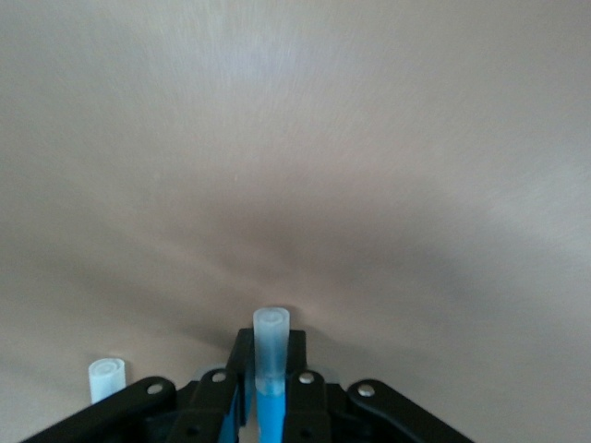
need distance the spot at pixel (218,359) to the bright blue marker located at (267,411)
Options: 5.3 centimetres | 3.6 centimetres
3.6 centimetres

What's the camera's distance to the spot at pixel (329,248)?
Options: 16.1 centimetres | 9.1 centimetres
16.1 centimetres

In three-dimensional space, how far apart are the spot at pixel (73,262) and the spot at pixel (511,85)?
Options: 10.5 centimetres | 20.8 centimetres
20.8 centimetres

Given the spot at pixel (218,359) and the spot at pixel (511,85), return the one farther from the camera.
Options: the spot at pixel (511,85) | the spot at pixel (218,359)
the spot at pixel (218,359)

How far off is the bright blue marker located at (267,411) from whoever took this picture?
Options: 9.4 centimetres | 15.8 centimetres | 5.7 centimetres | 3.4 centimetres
15.8 centimetres

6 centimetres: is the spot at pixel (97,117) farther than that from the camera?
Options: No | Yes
Yes

